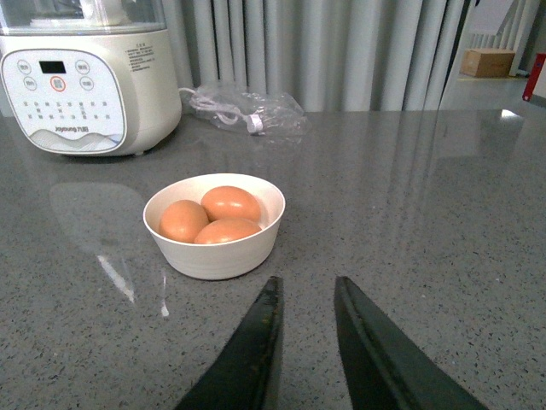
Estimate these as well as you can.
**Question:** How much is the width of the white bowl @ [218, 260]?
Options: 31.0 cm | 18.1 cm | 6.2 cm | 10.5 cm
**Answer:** 10.5 cm

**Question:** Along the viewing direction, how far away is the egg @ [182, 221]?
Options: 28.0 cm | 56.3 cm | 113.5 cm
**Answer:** 28.0 cm

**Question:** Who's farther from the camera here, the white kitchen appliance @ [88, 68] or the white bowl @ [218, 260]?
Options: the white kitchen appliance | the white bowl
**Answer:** the white kitchen appliance

